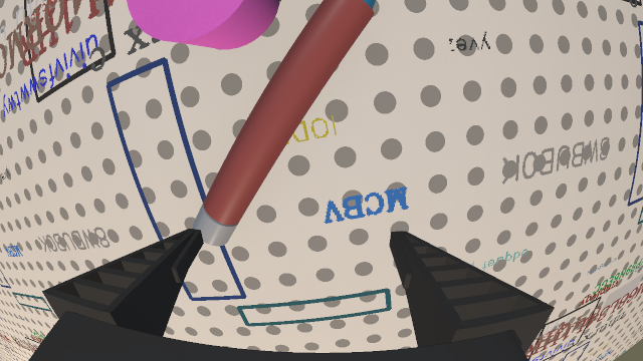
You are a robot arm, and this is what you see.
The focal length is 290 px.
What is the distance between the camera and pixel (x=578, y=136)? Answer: Approx. 119 mm
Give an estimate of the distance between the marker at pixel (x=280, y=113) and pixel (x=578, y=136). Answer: Approx. 159 mm
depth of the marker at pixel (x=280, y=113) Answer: Approx. 102 mm
